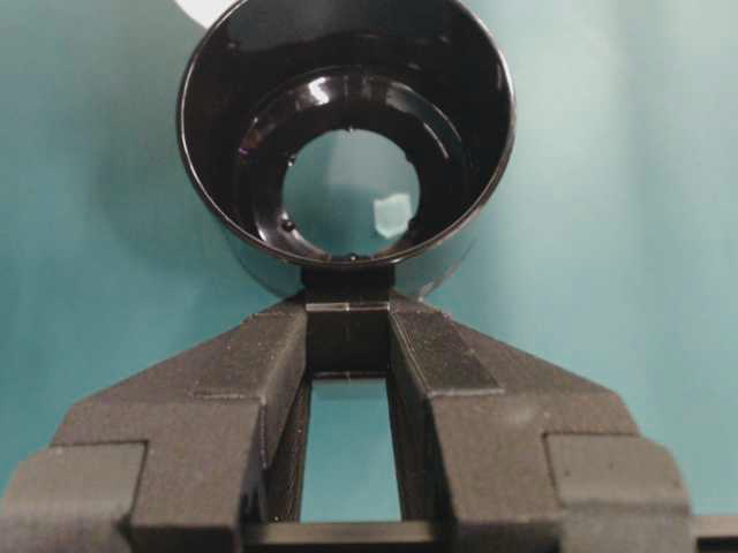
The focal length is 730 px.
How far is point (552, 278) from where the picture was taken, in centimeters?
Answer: 22.4 cm
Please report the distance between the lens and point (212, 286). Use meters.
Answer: 0.229 m
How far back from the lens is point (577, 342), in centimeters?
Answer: 21.8 cm
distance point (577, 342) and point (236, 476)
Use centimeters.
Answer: 16.1 cm
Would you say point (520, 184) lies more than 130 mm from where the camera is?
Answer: Yes
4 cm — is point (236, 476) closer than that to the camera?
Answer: No
